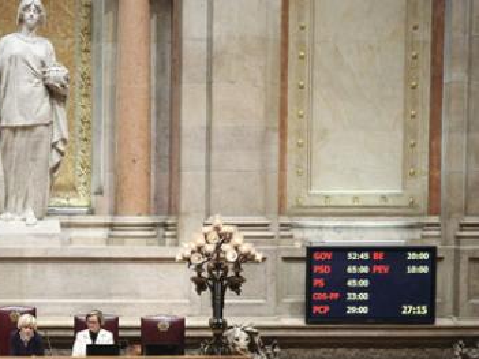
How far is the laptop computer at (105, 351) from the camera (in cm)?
1297.7
